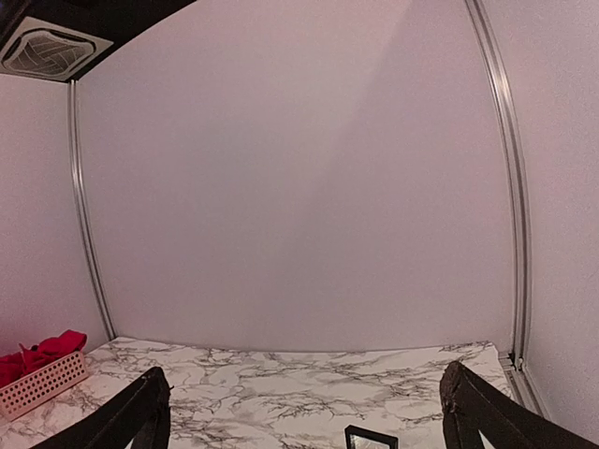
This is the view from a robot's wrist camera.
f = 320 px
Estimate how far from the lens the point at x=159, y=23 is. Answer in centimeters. 71.7 cm.
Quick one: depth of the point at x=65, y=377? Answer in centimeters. 57.9 cm.
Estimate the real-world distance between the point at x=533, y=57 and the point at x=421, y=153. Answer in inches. 11.0 in.
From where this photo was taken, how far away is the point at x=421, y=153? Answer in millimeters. 567 mm.
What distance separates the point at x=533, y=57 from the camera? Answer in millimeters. 336 mm.
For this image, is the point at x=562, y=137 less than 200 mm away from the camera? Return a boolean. False
